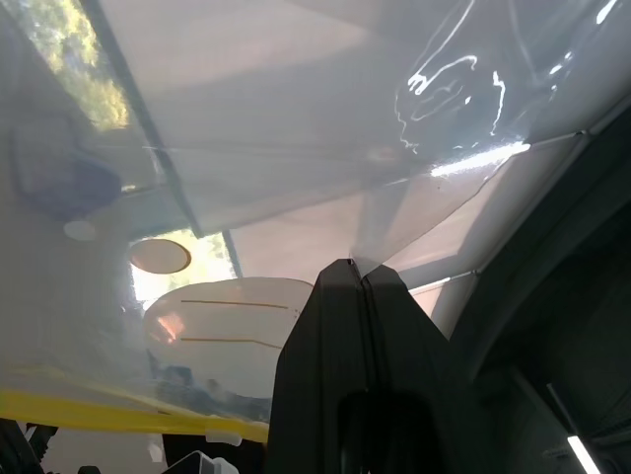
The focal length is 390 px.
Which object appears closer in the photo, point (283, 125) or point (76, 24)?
point (76, 24)

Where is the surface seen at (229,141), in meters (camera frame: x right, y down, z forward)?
(-0.023, -0.028, 0.108)

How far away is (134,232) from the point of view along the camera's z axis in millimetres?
122

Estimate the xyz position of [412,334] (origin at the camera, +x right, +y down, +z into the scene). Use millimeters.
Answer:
(18, 17, 71)

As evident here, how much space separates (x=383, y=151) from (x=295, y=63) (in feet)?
0.128

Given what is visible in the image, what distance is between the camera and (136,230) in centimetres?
12.2

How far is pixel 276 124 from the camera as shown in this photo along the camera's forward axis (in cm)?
10.8

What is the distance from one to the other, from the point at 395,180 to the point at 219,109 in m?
0.056

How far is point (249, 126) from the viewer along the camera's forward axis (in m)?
0.105

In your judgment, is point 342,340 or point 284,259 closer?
point 342,340

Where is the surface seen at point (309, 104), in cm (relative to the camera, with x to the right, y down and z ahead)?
(-0.1, -3.8, 10.6)

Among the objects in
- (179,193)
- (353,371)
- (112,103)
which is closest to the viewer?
(353,371)

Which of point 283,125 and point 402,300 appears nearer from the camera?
point 402,300

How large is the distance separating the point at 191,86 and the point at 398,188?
0.065 metres

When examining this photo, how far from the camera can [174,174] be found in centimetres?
11.0

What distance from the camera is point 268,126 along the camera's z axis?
10.7 centimetres

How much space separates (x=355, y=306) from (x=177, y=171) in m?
0.070

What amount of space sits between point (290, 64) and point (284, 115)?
0.018 m

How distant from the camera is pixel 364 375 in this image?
63 millimetres

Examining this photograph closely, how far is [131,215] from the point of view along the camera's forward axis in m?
0.117

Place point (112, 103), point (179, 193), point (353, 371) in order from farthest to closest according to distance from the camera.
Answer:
1. point (179, 193)
2. point (112, 103)
3. point (353, 371)

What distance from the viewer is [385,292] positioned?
0.081 m

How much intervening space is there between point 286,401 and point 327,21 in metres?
0.077
